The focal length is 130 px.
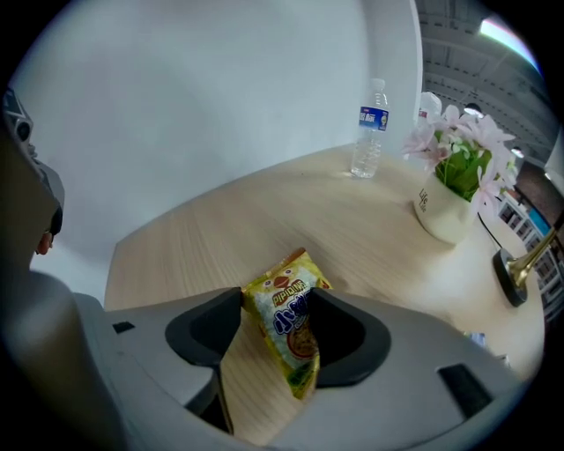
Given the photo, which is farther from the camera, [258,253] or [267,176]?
[267,176]

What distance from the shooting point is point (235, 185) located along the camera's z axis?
317 mm

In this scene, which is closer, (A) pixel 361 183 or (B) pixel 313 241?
(B) pixel 313 241

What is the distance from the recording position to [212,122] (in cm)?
23.6

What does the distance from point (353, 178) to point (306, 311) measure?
315 mm

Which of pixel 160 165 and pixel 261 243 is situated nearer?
pixel 261 243

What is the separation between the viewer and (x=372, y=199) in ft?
0.746

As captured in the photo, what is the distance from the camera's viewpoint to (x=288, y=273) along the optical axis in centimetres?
11.8

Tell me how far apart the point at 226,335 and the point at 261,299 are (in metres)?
0.039

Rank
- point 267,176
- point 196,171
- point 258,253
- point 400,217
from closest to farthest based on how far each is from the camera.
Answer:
point 258,253 < point 400,217 < point 196,171 < point 267,176

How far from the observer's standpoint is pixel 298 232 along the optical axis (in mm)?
185

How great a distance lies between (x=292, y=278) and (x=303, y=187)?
21.2 centimetres

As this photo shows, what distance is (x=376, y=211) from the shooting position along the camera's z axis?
20.2 centimetres

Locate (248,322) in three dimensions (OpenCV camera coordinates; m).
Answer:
(-0.030, 0.094, 0.106)

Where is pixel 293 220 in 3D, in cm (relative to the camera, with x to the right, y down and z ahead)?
(2.1, -0.5, 20.5)

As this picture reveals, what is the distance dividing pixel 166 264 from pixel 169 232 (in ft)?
0.258

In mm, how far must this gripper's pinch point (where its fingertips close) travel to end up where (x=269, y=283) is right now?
3

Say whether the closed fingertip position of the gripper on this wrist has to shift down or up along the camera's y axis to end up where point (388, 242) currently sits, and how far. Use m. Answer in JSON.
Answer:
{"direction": "up", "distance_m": 0.026}

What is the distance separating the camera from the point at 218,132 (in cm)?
25.6

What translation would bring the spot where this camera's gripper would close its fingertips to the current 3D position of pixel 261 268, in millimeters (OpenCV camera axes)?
(-14, -1, 44)

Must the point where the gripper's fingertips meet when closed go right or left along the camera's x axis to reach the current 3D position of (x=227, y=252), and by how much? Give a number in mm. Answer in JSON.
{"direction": "left", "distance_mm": 63}

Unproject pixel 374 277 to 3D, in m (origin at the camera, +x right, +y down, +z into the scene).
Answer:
(0.108, 0.061, 0.126)

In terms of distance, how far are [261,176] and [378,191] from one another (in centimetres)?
28.5

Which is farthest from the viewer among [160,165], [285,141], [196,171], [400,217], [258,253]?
[285,141]

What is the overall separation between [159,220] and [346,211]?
38.9 cm

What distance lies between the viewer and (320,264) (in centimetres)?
14.7

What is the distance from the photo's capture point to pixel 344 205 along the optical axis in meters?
0.220
